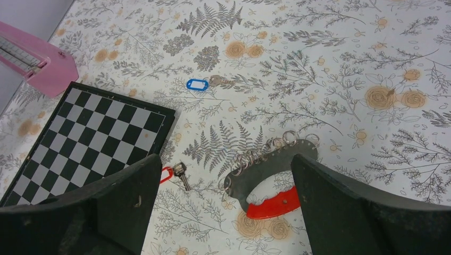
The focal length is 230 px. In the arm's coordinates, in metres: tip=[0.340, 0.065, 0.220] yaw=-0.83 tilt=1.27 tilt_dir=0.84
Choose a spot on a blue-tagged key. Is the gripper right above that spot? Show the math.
Blue-tagged key: at (196, 84)
Spot straight below the gripper: (273, 194)
Gap right in the picture ≈ -0.132 m
Gap up in the picture ≈ 0.210 m
Picture right, in the arm's axes = (cos(yaw), sin(yaw)) = (cos(-0.83), sin(-0.83)) = (0.675, -0.738)
Picture up, in the arm's axes = (-sin(yaw), cos(yaw)) = (0.738, 0.675)
Move = gap right · picture right + gap up · picture up = -0.132 · (0.675, -0.738) + 0.210 · (0.738, 0.675) = (0.066, 0.239) m
New position = tip + move = (0.340, 0.065) + (0.066, 0.239) = (0.406, 0.304) m
Length of the move = √(0.066² + 0.239²) = 0.248 m
Lined up (within 0.02 m)? 0.248 ≥ 0.02, so no
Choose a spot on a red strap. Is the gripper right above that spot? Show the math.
Red strap: at (277, 205)
Spot straight below the gripper: (273, 194)
Gap right in the picture ≈ 0.006 m
Gap up in the picture ≈ -0.017 m
Picture right, in the arm's axes = (cos(yaw), sin(yaw)) = (cos(-0.83), sin(-0.83)) = (0.675, -0.738)
Picture up, in the arm's axes = (-sin(yaw), cos(yaw)) = (0.738, 0.675)
Move = gap right · picture right + gap up · picture up = 0.006 · (0.675, -0.738) + (-0.017) · (0.738, 0.675) = (-0.008, -0.016) m
New position = tip + move = (0.340, 0.065) + (-0.008, -0.016) = (0.332, 0.049) m
Length of the move = √((-0.008)² + (-0.016)²) = 0.018 m
Lined up (within 0.02 m)? 0.018 < 0.02, so yes
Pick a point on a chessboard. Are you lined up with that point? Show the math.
Chessboard: at (107, 128)
Spot straight below the gripper: (273, 194)
Gap right in the picture ≈ -0.315 m
Gap up in the picture ≈ 0.134 m
Picture right, in the arm's axes = (cos(yaw), sin(yaw)) = (cos(-0.83), sin(-0.83)) = (0.675, -0.738)
Picture up, in the arm's axes = (-sin(yaw), cos(yaw)) = (0.738, 0.675)
Move = gap right · picture right + gap up · picture up = -0.315 · (0.675, -0.738) + 0.134 · (0.738, 0.675) = (-0.114, 0.323) m
New position = tip + move = (0.340, 0.065) + (-0.114, 0.323) = (0.226, 0.388) m
Length of the move = √((-0.114)² + 0.323²) = 0.343 m
Lined up (within 0.02 m)? 0.343 ≥ 0.02, so no
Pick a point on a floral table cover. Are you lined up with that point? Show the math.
Floral table cover: at (335, 65)
Spot straight below the gripper: (273, 194)
Gap right in the picture ≈ 0.117 m
Gap up in the picture ≈ 0.201 m
Picture right, in the arm's axes = (cos(yaw), sin(yaw)) = (cos(-0.83), sin(-0.83)) = (0.675, -0.738)
Picture up, in the arm's axes = (-sin(yaw), cos(yaw)) = (0.738, 0.675)
Move = gap right · picture right + gap up · picture up = 0.117 · (0.675, -0.738) + 0.201 · (0.738, 0.675) = (0.227, 0.049) m
New position = tip + move = (0.340, 0.065) + (0.227, 0.049) = (0.567, 0.114) m
Length of the move = √(0.227² + 0.049²) = 0.232 m
Lined up (within 0.02 m)? 0.232 ≥ 0.02, so no
